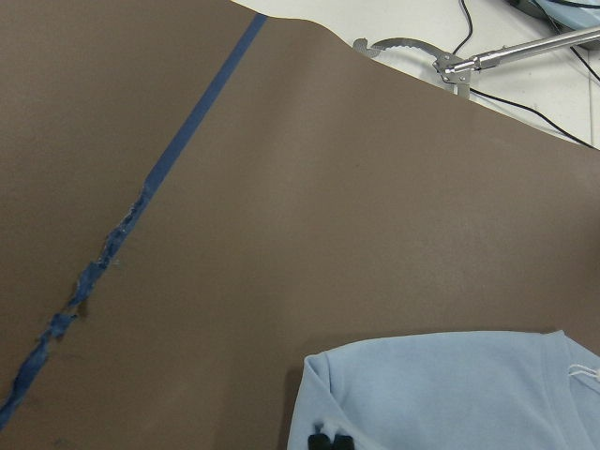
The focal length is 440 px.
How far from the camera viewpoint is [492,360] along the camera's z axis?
0.27 metres

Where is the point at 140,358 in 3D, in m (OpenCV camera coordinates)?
(-0.084, 0.069, 0.229)

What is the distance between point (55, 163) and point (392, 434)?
25.6 cm

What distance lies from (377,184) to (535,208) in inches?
5.11

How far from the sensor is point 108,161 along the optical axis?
0.28m

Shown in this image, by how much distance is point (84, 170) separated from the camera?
27.3 centimetres

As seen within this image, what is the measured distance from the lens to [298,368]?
0.801ft

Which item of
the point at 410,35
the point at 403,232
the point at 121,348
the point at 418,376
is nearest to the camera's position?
the point at 121,348

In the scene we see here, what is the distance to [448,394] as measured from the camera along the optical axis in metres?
0.26

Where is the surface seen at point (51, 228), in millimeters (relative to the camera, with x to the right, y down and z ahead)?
(-144, 0, 251)

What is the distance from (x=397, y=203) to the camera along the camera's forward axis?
31.3 centimetres

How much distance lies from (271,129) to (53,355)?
0.20 m

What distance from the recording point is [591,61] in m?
0.65

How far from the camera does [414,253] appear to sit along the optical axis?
0.30 meters

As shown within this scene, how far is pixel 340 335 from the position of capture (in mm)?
258

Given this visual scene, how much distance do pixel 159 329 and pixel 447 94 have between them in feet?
0.99

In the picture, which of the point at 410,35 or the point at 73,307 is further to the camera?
the point at 410,35

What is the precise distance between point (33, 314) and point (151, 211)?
8.4cm

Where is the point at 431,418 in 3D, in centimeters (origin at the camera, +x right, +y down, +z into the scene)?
(7.4, 10.8, 24.7)

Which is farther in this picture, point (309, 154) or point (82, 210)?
point (309, 154)

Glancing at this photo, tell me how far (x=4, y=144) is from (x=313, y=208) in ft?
0.65

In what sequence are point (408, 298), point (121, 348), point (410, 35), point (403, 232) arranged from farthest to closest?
point (410, 35) > point (403, 232) > point (408, 298) > point (121, 348)
